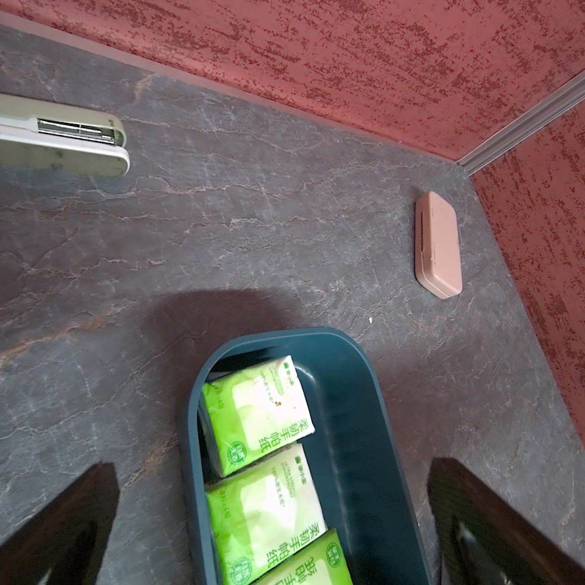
Query: How far is it, along the gripper's heading, from the fingertips to the green-and-white packet at (266, 513), in inches? Leave out the unit.
Result: 2.3
Query: How far is it, along the gripper's heading, from the fingertips to the pink case at (438, 273), in inches? Leave out the unit.
Result: 14.2
Query: To aim at the green-and-white packet at (266, 513), where should the TCP go, across and up or down, in inches?
Result: left 0.2, down 4.5
Query: Does reaching the pink case at (438, 273) mean moving the hand left or right?
Result: right
